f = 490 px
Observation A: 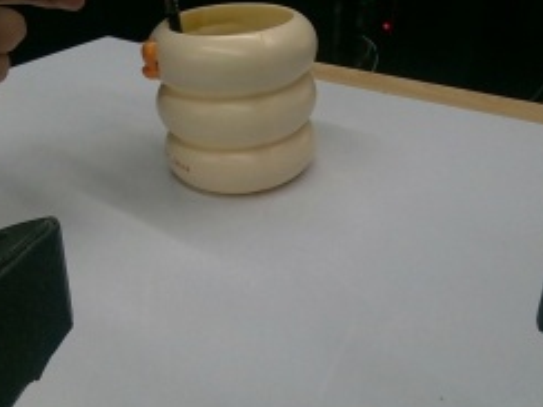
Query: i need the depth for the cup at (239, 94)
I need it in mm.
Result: 269 millimeters
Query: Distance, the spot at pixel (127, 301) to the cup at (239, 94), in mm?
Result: 125 millimeters
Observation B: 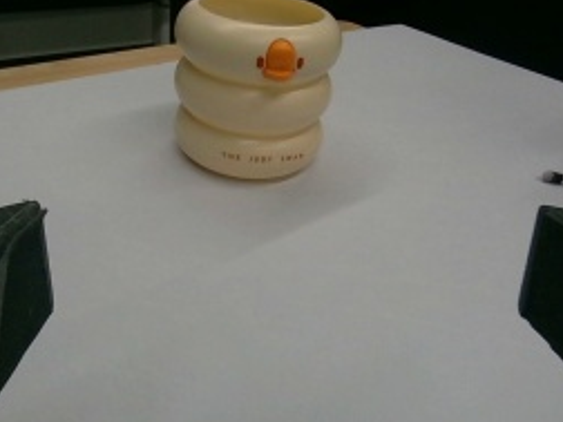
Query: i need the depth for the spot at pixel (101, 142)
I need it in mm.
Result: 332 millimeters
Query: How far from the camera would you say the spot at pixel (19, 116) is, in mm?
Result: 345 millimeters
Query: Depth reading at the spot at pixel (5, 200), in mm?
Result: 264 millimeters
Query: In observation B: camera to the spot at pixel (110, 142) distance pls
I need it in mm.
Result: 333 millimeters
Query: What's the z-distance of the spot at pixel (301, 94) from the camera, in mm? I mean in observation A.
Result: 292 millimeters
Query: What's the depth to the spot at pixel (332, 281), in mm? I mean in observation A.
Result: 242 millimeters
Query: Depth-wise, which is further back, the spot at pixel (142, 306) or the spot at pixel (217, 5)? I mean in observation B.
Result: the spot at pixel (217, 5)
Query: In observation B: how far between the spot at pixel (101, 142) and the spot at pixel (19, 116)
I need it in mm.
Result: 74 millimeters
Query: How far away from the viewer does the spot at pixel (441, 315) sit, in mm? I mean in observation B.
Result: 244 millimeters
